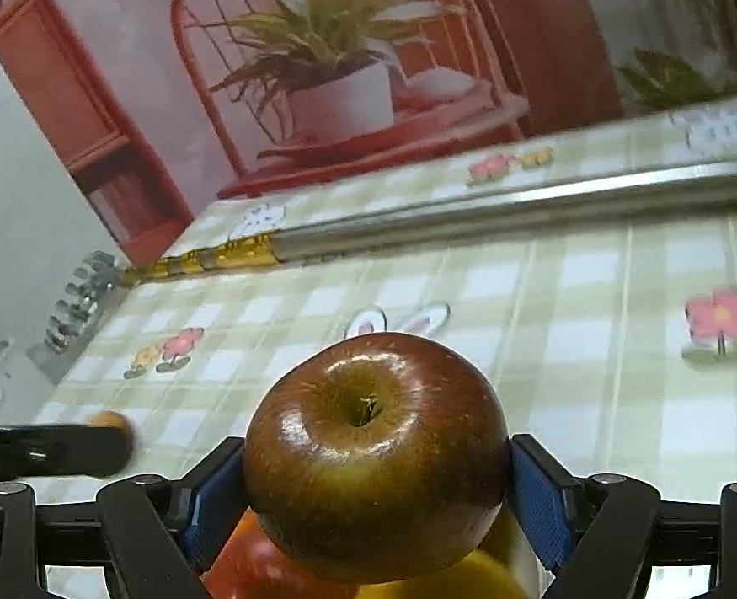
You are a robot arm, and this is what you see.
distance from camera to the spot at pixel (610, 512)?
8.1 cm
Which has the larger depth value, the spot at pixel (364, 449) or the spot at pixel (666, 226)?
the spot at pixel (666, 226)
Camera-to-spot at pixel (589, 380) range?
31.0 cm
Which one is more distant from the lens: the spot at pixel (702, 116) or the spot at pixel (670, 598)?
the spot at pixel (702, 116)
